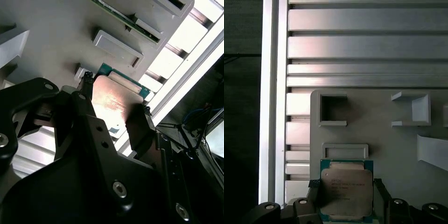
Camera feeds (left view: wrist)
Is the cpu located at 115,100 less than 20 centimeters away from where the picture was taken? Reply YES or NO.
YES

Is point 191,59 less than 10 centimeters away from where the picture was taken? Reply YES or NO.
NO

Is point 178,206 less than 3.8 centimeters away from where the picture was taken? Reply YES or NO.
NO

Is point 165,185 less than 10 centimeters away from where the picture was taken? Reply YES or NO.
YES

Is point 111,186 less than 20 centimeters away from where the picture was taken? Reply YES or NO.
YES

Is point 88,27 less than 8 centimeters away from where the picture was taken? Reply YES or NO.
NO

